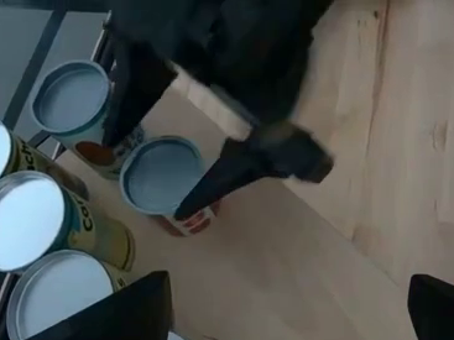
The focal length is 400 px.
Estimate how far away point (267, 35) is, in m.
0.20
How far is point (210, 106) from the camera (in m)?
0.55
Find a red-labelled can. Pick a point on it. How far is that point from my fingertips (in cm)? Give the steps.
Where the fingertips would meet: at (299, 296), depth ≈ 11.0 cm
Red-labelled can: at (162, 172), depth ≈ 29.5 cm
Forward = object depth - fingertip depth = 29.5 - 11.0 = 18.5 cm
Right of the fingertips ≈ -8.4 cm
Down from the fingertips ≈ -5.9 cm
Total distance = √(forward² + right² + down²) = √(18.5² + (-8.4)² + (-5.9)²) = 21.2 cm
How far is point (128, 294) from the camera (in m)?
0.09
